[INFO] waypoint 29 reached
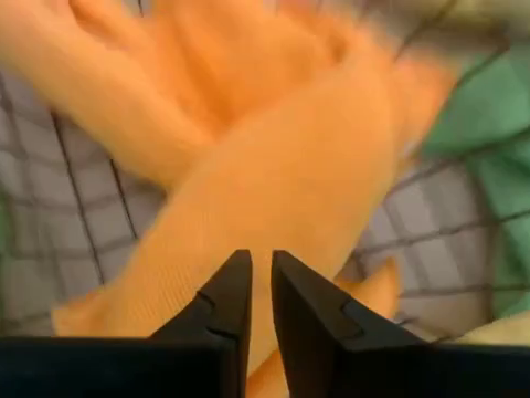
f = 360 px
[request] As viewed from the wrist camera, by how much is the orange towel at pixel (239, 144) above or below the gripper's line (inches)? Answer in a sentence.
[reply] Relative to where the jaws point in the wrist view, the orange towel at pixel (239, 144) is 1.0 inches up.
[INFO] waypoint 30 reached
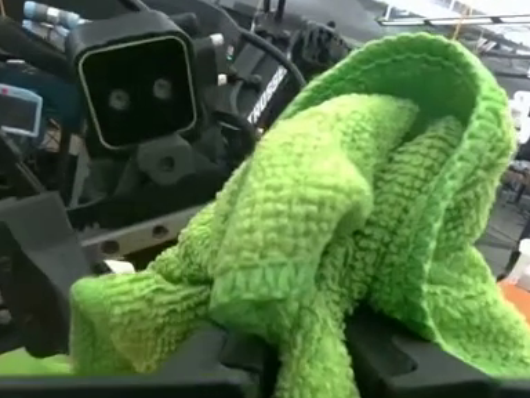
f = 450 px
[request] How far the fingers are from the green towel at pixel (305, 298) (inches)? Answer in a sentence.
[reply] The straight-line distance between the gripper tips and the green towel at pixel (305, 298) is 1.5 inches.
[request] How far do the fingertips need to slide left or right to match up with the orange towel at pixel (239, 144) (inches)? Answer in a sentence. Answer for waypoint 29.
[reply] The left/right displacement of the orange towel at pixel (239, 144) relative to the tool tip is 0.3 inches left.
